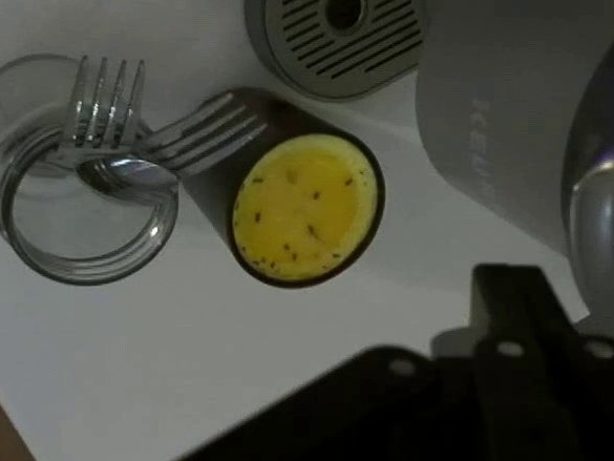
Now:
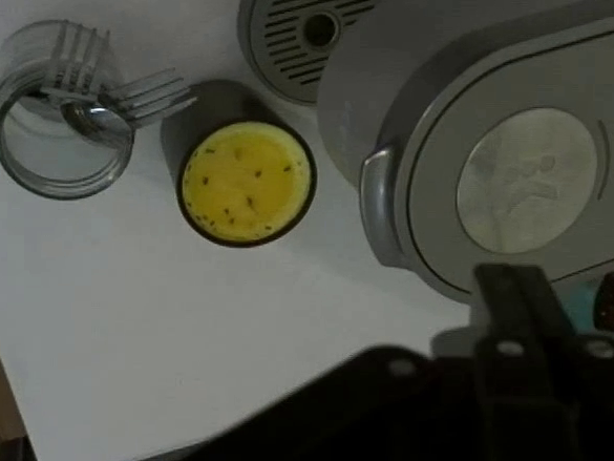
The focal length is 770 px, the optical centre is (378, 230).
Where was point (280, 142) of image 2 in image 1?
[337, 152]
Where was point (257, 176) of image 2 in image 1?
[316, 198]
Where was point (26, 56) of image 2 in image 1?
[18, 110]
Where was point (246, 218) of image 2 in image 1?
[309, 251]
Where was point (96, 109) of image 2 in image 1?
[123, 161]
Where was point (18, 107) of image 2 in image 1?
[26, 179]
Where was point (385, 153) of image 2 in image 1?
[612, 165]
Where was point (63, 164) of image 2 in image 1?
[89, 236]
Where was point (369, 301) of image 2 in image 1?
[432, 305]
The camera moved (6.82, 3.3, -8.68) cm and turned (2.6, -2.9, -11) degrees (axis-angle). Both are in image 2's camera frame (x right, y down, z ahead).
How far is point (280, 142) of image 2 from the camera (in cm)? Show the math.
Same point in image 1: (337, 152)
Lens distortion: small
Without the rotation = (337, 152) rotated by (-2.6, 2.9, 11) degrees = (388, 184)
Shift in x = 388 - 280 = 108 px
Pixels from centre = 388 - 378 = 10 px
Depth = (focal length × move right - pixels from centre × move ahead) / shift = (770 × 6.82 - 10 × (-8.68)) / 108 = (5251.4 - (-86.8)) / 108 = 5338.2 / 108 = 49.4 cm
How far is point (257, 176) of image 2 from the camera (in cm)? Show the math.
Same point in image 1: (316, 198)
Lens distortion: small
Without the rotation = (316, 198) rotated by (-2.6, 2.9, 11) degrees = (359, 225)
Shift in x = 359 - 257 = 102 px
Pixels from centre = 359 - 378 = -19 px
Depth = (focal length × move right - pixels from centre × move ahead) / shift = (770 × 6.82 - (-19) × (-8.68)) / 102 = (5251.4 - 164.92) / 102 = 5086.48 / 102 = 49.9 cm
